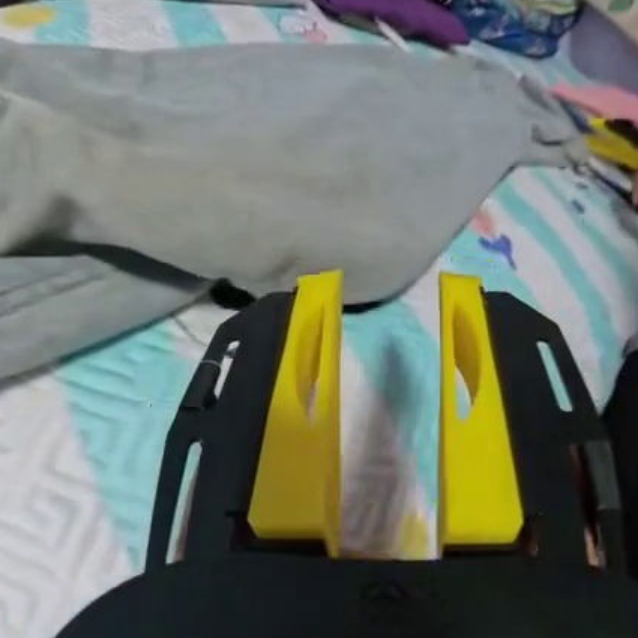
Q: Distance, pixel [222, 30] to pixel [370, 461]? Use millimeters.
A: 561 millimeters
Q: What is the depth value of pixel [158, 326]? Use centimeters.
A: 26.1 centimeters
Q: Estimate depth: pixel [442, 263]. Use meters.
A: 0.389 meters
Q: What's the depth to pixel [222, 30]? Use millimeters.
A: 493 millimeters
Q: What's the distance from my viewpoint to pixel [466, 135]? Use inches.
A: 21.3 inches
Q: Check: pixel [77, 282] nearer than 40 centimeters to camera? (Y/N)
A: Y
